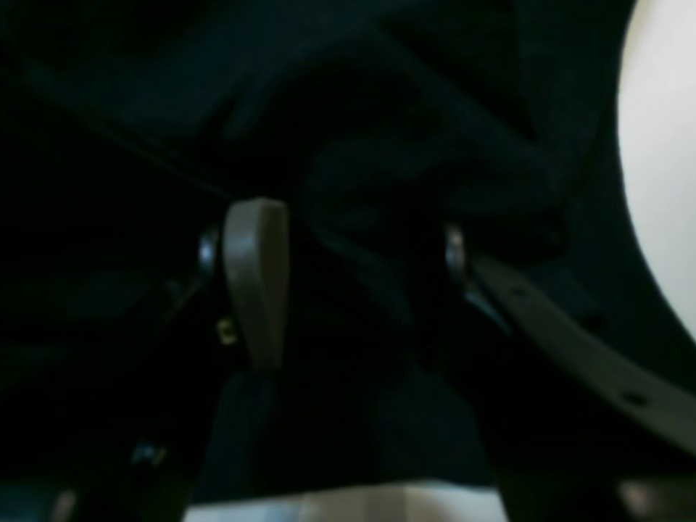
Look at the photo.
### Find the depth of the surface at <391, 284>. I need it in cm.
Roughly 11.2 cm from the viewpoint.

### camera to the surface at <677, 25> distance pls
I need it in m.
The depth is 0.133 m.

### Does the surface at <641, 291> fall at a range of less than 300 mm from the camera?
yes

